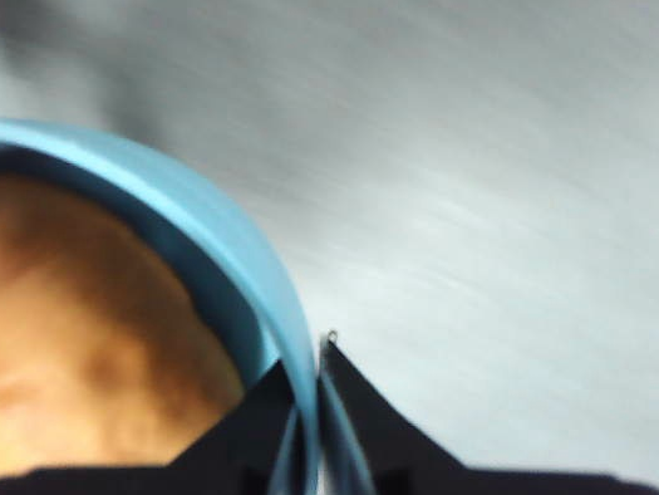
Input: Judging from the image, how far is the potato at <43, 338> from pixel <217, 84>?
Output: about 126 millimetres
Input: How far is the potato at <43, 338> from where the picture was taken?
Output: about 119 millimetres
Input: Please compute the straight-line distance between pixel <285, 52> and pixel <24, 20>.
Output: about 105 millimetres
Input: Seen from the camera, which is farther off, pixel <294, 314> or pixel <285, 52>?
Output: pixel <285, 52>
